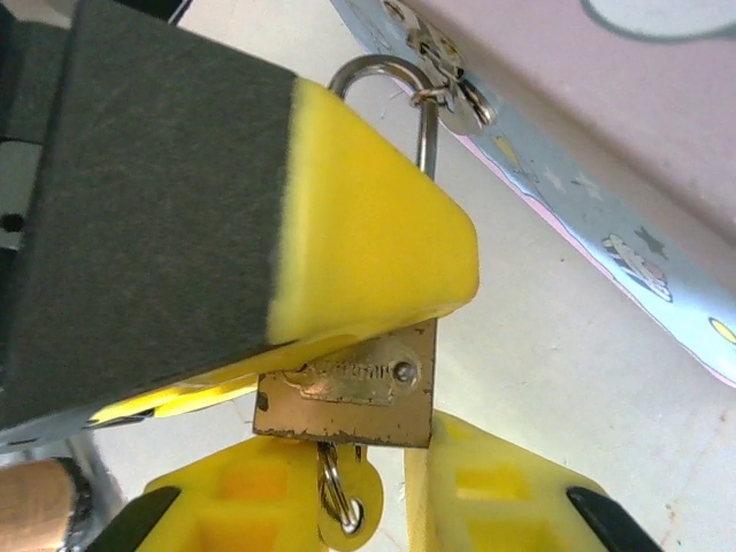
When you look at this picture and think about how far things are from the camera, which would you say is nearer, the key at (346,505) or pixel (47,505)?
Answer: The key at (346,505), by the look of it.
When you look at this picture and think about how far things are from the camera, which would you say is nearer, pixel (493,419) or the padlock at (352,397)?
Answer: The padlock at (352,397), by the look of it.
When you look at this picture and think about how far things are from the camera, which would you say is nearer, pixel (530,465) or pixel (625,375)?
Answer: Pixel (530,465), by the look of it.
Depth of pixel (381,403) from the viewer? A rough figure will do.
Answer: Looks like 7 cm.
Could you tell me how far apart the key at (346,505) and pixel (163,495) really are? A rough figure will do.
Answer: It's about 3 cm.
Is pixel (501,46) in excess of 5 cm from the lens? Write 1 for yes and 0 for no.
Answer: 1
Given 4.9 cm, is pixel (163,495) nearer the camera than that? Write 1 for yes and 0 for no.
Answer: 0
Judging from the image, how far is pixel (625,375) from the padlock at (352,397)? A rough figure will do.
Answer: Somewhere around 8 cm.
